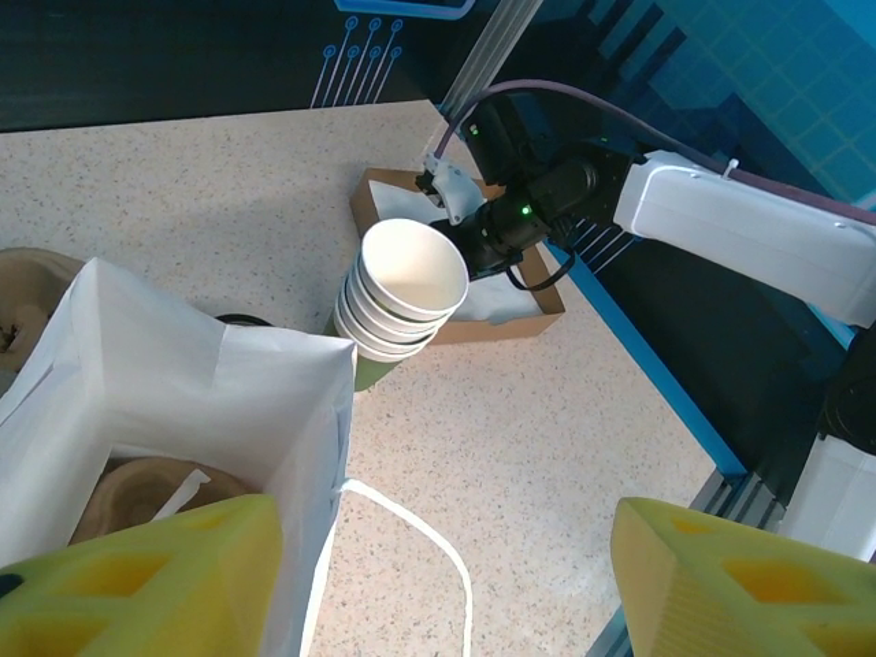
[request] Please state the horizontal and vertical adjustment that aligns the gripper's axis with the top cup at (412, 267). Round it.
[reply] left by 0.03 m; down by 0.08 m
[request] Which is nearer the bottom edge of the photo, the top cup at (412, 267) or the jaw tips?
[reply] the jaw tips
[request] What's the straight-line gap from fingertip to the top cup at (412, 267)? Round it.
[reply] 0.35 m
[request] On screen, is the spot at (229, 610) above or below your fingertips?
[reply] below
